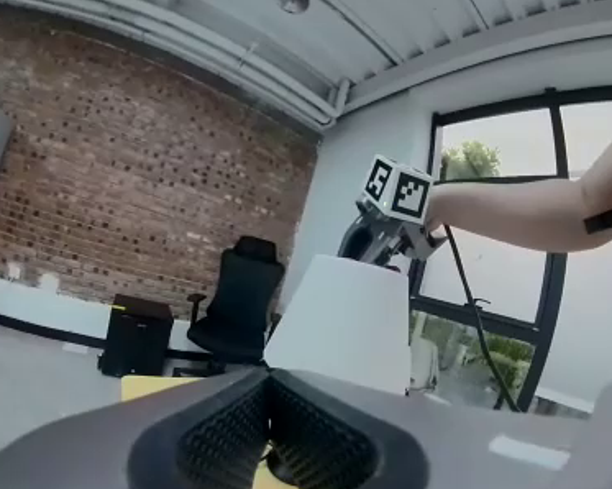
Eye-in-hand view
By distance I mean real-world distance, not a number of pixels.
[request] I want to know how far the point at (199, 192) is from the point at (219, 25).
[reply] That's roughly 1.513 meters.
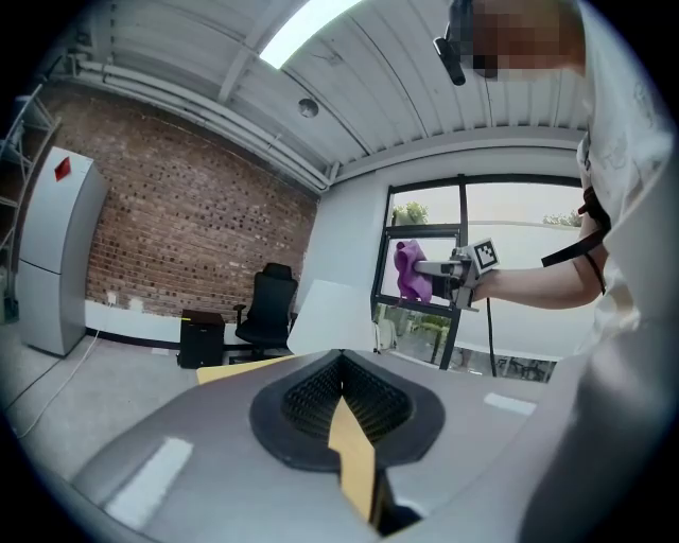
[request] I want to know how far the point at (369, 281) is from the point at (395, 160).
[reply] That's roughly 1.505 meters.
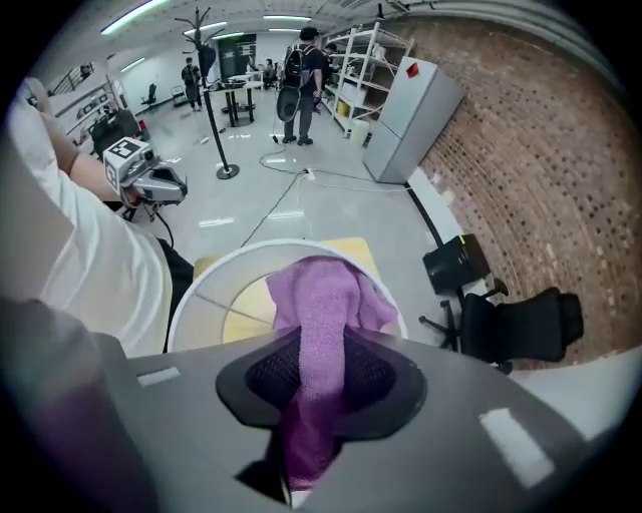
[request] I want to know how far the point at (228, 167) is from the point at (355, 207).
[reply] That's roughly 1.617 meters.
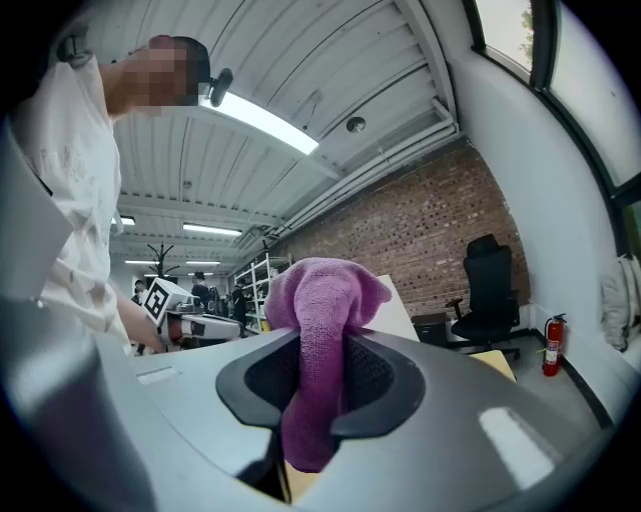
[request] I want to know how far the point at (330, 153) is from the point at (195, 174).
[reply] That's roughly 2.024 meters.
